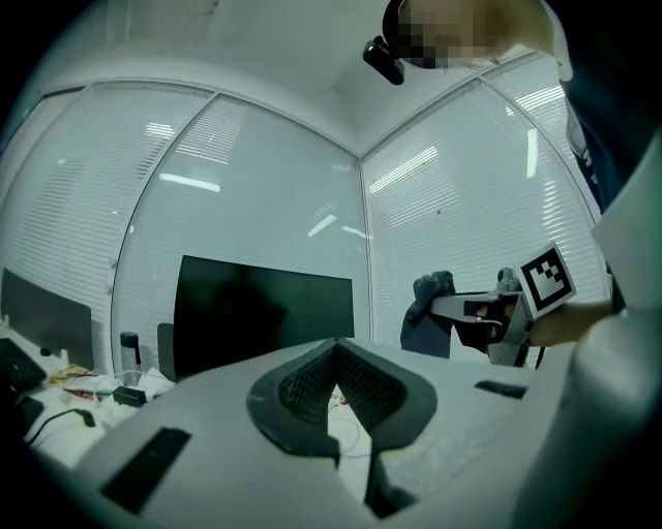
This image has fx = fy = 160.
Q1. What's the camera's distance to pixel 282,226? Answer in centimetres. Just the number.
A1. 74.7

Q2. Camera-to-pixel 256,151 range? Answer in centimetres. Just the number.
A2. 72.5

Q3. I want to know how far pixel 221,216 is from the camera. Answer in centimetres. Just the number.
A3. 58.1

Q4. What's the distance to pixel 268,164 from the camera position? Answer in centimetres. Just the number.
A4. 75.9

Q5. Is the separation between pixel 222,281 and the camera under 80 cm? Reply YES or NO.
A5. YES

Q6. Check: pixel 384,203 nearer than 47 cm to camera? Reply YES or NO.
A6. NO

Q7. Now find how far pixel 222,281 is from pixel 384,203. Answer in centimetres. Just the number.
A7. 104.4

